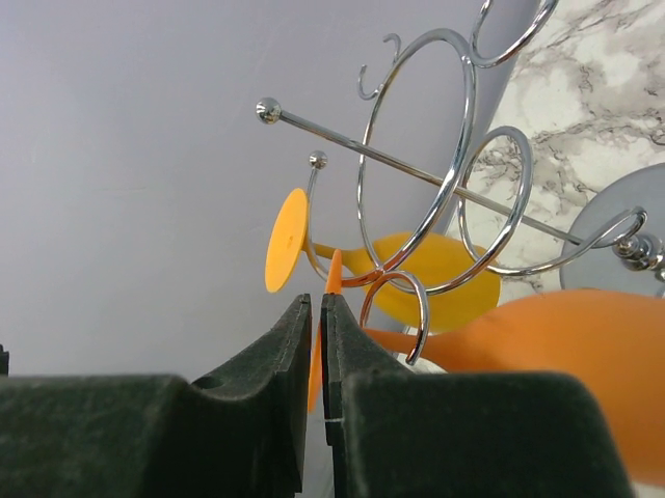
**Question:** Identify the one closer to the camera: the surface at (44, 221) or the surface at (442, 475). Format: JSON
**Answer:** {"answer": "surface at (442, 475)"}

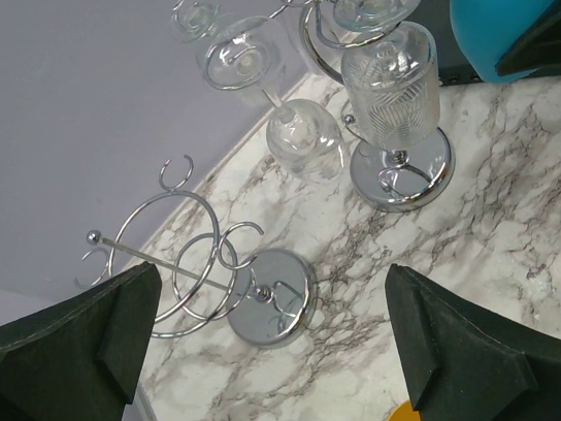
**Question:** Identify the one closer to the camera: the surface at (371, 9) or the surface at (327, 330). Format: JSON
**Answer:** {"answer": "surface at (371, 9)"}

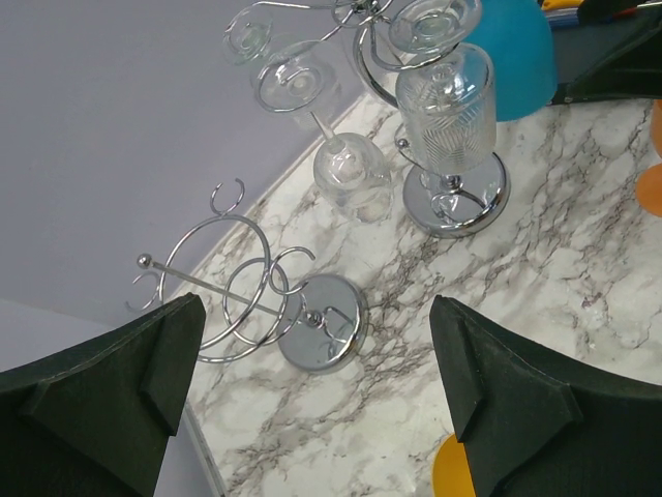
**Question:** Identify the one closer to the camera: the surface at (367, 467) or the surface at (106, 284). Format: JSON
**Answer:** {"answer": "surface at (367, 467)"}

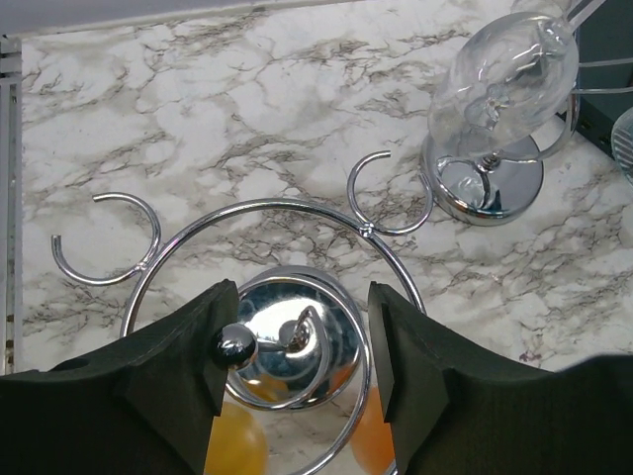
**Question:** Identify the one closer to the camera: the surface at (410, 433) or the surface at (299, 157). Format: JSON
**Answer:** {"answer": "surface at (410, 433)"}

